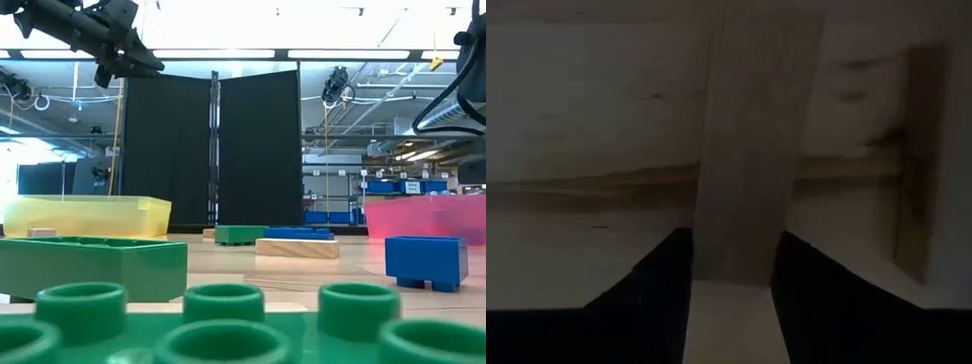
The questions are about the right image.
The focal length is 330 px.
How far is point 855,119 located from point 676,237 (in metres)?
0.063

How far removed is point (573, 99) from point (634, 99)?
0.018 m

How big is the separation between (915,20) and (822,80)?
0.030 meters

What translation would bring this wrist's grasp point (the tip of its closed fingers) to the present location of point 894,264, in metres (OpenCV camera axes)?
(0.055, 0.009, 0.007)

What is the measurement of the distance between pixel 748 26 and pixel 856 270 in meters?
0.085

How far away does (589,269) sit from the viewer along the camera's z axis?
106 millimetres

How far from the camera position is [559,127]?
0.093 meters

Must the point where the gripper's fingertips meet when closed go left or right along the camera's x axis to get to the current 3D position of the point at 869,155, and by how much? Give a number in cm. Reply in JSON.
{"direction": "right", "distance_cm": 4.2}

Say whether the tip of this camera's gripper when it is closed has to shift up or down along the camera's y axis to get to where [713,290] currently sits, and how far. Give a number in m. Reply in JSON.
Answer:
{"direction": "down", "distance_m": 0.018}

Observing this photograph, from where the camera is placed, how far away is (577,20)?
8.6 cm

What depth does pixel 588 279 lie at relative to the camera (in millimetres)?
107

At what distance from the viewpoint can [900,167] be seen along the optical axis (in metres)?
0.108

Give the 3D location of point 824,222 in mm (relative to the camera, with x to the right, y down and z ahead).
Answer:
(31, 14, 111)

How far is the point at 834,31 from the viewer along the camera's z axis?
0.310 ft

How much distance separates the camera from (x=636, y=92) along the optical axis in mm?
92

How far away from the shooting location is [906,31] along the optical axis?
3.86 inches

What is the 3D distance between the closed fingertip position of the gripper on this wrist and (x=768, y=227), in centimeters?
1.3

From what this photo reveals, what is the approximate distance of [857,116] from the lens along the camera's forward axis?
10.1 centimetres

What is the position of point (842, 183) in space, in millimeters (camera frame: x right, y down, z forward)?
(36, 1, 108)

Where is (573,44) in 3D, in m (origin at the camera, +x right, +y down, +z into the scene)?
(-0.043, -0.038, 0.087)

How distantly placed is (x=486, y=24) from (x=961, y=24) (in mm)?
132

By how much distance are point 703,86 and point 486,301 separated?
0.336 feet
